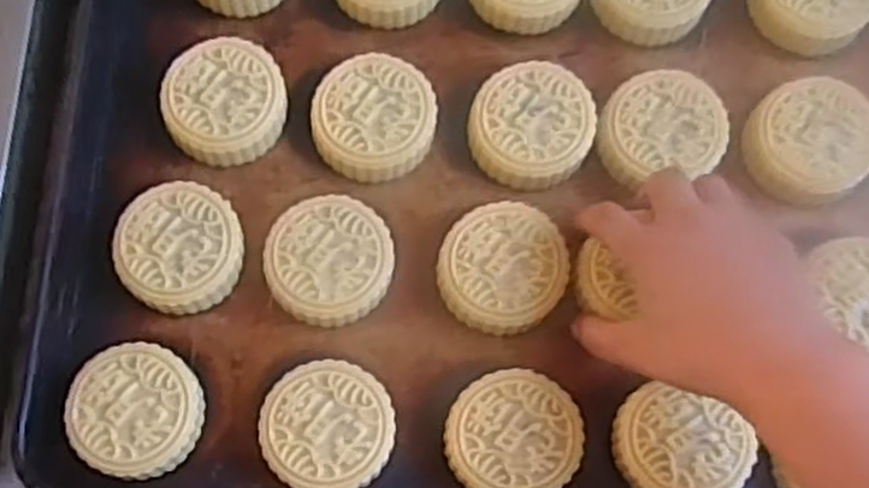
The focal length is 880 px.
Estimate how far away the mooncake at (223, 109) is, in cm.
52.1
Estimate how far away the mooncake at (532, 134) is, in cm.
51.5
